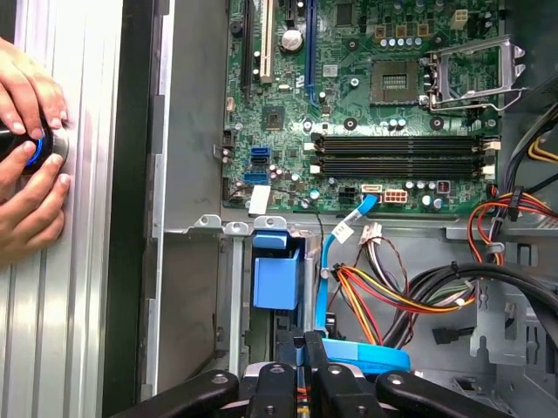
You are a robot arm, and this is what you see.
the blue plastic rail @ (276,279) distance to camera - 17.8 cm
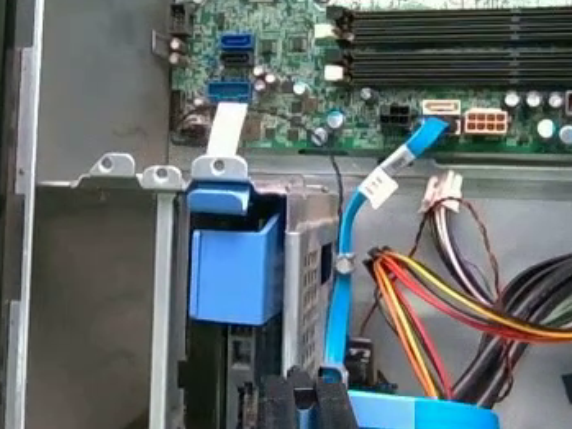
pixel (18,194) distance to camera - 19.2 cm
